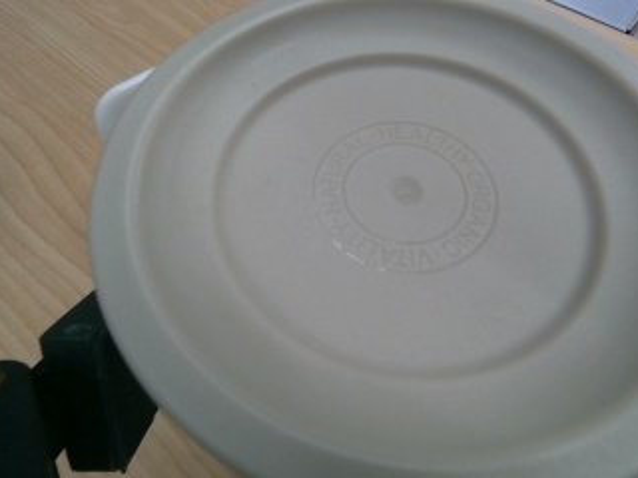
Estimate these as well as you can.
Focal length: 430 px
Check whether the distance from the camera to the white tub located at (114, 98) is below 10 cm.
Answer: no
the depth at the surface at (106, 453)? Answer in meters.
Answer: It's about 0.069 m away.
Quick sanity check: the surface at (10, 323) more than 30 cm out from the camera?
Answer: no
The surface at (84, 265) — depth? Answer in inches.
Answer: Somewhere near 7.9 in.
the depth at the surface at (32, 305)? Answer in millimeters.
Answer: About 190 mm from the camera.
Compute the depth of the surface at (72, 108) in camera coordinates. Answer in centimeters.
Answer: The camera is 26.3 cm from the surface at (72, 108).
